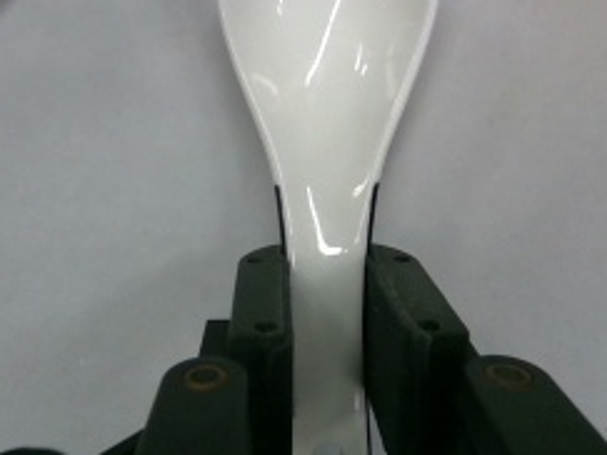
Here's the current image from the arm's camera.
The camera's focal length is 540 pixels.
Estimate the distance that separates the white ceramic soup spoon near (325, 113) and the spot at pixel (323, 33). [mm]
13 mm
What's the camera depth reading for the white ceramic soup spoon near (325, 113)? [mm]
90 mm
Estimate, in the real 3D scene, the distance from the spot at pixel (83, 228) to the spot at pixel (370, 73). [mm]
67 mm
Camera-wise, the spot at pixel (395, 403) or the spot at pixel (141, 116), which is closer?
The spot at pixel (395, 403)
Work out whether the spot at pixel (448, 258) or the spot at pixel (323, 33) is the more distant one.
The spot at pixel (448, 258)
